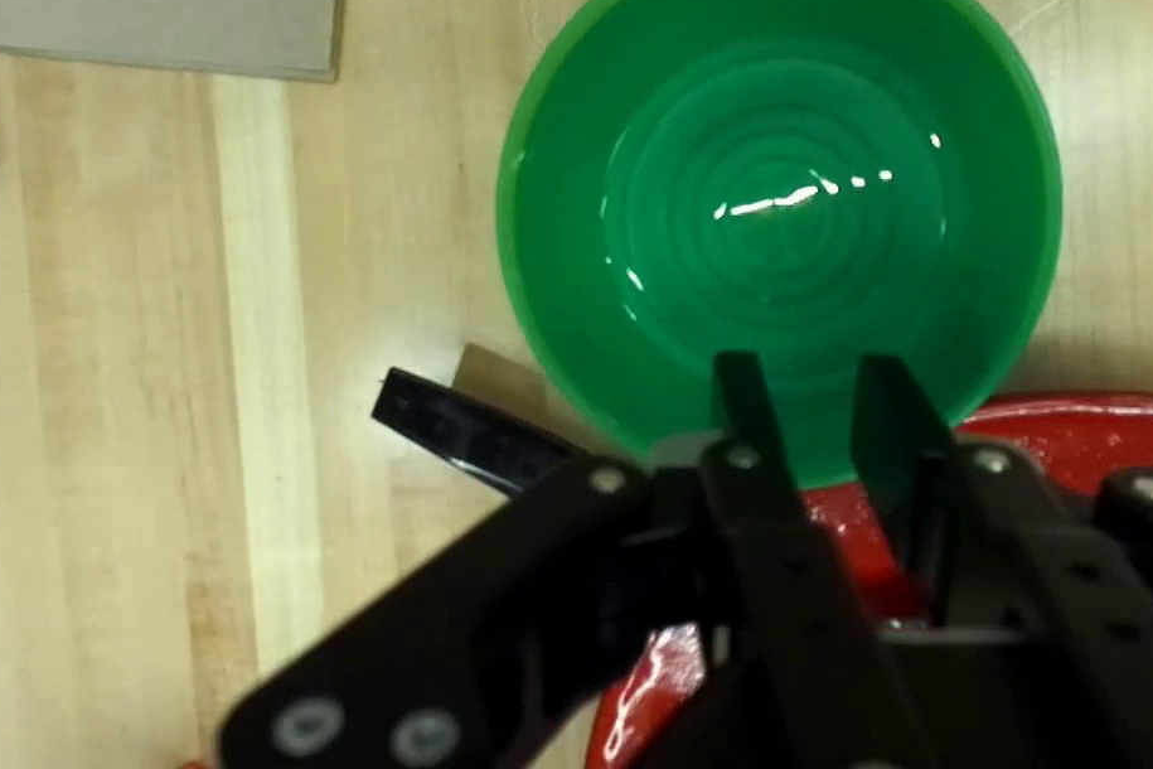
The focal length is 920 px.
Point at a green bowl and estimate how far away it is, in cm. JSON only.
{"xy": [778, 193], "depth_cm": 24.1}
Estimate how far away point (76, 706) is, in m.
0.338
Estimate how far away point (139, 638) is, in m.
0.327
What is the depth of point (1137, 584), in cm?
9.4
